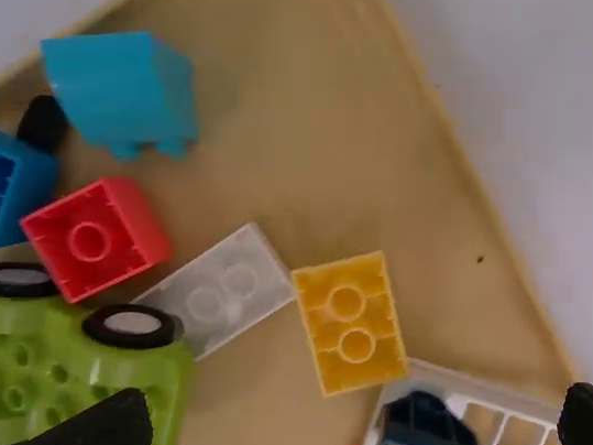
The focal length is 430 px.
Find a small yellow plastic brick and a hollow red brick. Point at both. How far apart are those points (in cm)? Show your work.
Small yellow plastic brick: at (351, 323), depth ~ 14.8 cm
Hollow red brick: at (98, 239), depth ~ 14.8 cm
Difference across the image ~ 9.2 cm
Depth difference = 14.8 - 14.8 = 0.0 cm
Straight-line distance = sqrt(difference across the image**2 + depth difference**2) = sqrt(9.2**2 + 0.0**2) = 9.2 cm
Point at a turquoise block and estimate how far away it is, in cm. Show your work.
Position in the image: (127, 90)
Opposite edges: (57, 102), (193, 91)
Span in the image = sqrt((193 - 57)**2 + (102 - 91)**2) = 136 px
Actual span ~ 4.2 cm
Depth = focal length * actual span / span in the image = 430 * 4.2 / 136 = 13.3 cm
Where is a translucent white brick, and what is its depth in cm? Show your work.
Position in the image: (221, 288)
Opposite edges: (192, 261), (240, 333)
Span in the image = sqrt((240 - 192)**2 + (333 - 261)**2) = 87 px
Actual span ~ 3.2 cm
Depth = focal length * actual span / span in the image = 430 * 3.2 / 87 = 15.8 cm
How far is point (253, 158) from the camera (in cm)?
15.9
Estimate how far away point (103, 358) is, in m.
0.13
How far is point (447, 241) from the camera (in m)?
0.17
